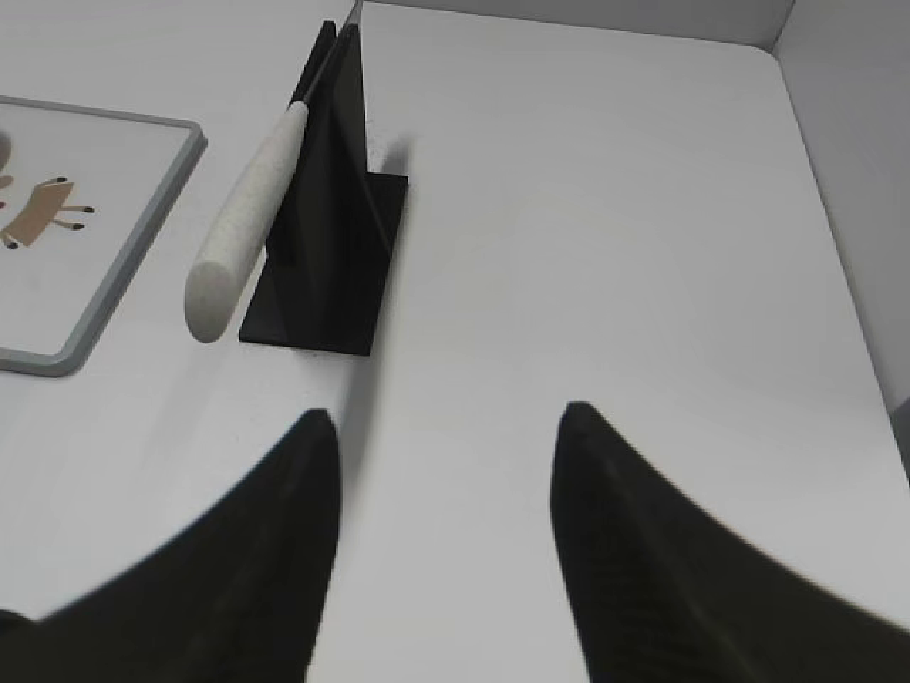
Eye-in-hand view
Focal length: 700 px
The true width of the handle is 0.7 inches.
